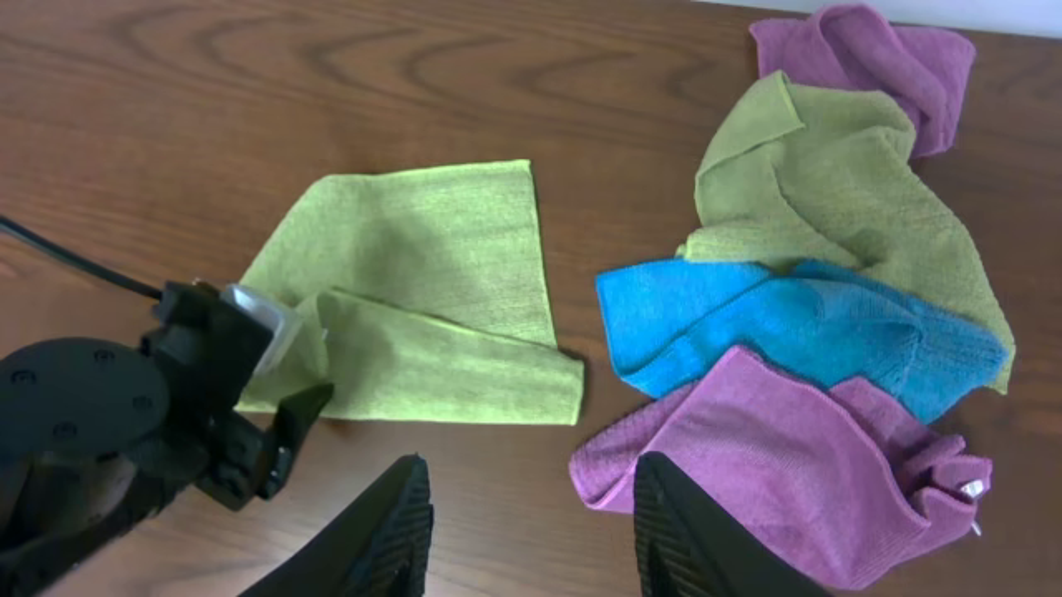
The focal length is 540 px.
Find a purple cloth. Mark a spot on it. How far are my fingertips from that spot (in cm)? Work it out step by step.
Where the fingertips would meet: at (525, 493), depth ≈ 9.5 cm
Purple cloth: at (838, 50), depth ≈ 44.5 cm
Ahead = object depth - fingertip depth = 44.5 - 9.5 = 35.0 cm
Right of the fingertips ≈ 26.1 cm
Down from the fingertips ≈ -24.0 cm
Distance = √(ahead² + right² + down²) = √(35.0² + 26.1² + (-24.0)²) = 49.8 cm
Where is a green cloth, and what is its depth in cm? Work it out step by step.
Pixel: (400, 257)
Edge pixels: (411, 418), (414, 171)
Size in pixels = √((414 - 411)² + (418 - 171)²) = 247 px
Actual size ≈ 20.8 cm
Depth = focal length × actual size / size in pixels = 540 × 20.8 / 247 = 45.5 cm
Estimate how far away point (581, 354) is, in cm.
42.6
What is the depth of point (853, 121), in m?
0.41
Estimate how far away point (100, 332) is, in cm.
44.5
